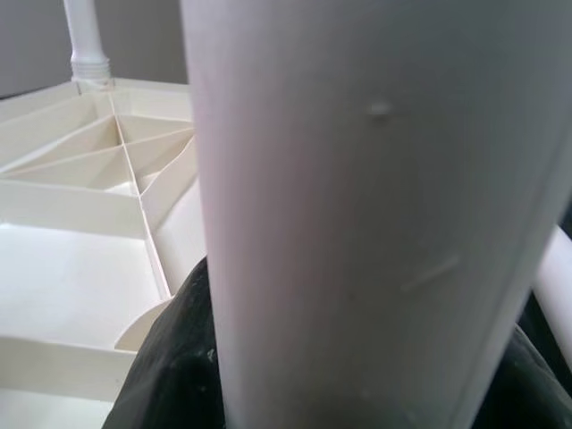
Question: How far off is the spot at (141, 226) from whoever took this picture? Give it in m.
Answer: 0.24 meters

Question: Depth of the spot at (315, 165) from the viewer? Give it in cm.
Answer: 4 centimeters

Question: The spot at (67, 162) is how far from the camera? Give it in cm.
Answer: 28 centimeters

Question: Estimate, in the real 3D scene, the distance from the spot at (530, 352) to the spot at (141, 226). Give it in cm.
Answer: 22 centimeters

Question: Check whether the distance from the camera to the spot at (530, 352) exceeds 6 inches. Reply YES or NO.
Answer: NO

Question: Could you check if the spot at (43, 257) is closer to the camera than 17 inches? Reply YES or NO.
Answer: YES

